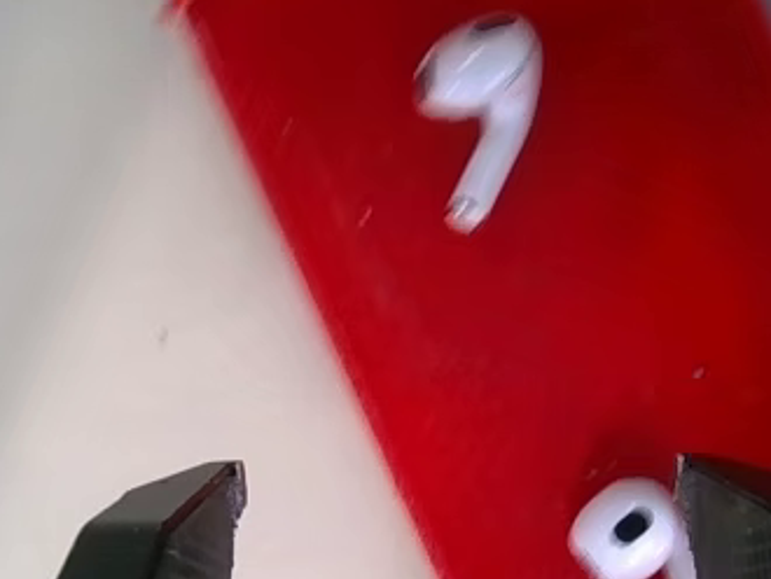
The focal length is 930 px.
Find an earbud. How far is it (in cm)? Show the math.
Location: (480, 75)
Edges: (465, 24), (505, 180)
Size in pixels = √((505 − 465)² + (180 − 24)²) = 161 px
Physical size ≈ 3.2 cm
Distance = focal length × physical size ÷ size in pixels = 930 × 3.2 ÷ 161 = 18.5 cm
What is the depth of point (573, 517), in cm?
20.2
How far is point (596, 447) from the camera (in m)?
0.204
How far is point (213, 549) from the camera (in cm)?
9.0
